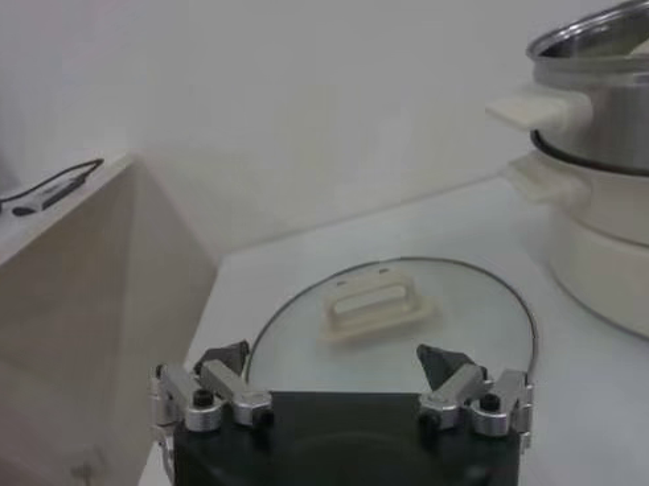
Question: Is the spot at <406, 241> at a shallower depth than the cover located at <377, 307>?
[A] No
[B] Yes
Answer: A

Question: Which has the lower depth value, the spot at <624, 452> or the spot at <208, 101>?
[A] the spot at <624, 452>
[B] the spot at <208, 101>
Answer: A

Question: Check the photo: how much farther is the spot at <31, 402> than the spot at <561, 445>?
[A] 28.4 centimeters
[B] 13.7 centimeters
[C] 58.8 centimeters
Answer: C

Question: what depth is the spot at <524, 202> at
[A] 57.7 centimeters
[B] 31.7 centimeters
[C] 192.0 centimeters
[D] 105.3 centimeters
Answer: A

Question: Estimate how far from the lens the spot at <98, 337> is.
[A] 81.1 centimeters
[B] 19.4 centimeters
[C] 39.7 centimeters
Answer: A

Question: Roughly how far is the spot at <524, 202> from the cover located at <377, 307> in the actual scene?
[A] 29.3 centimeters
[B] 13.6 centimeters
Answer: A

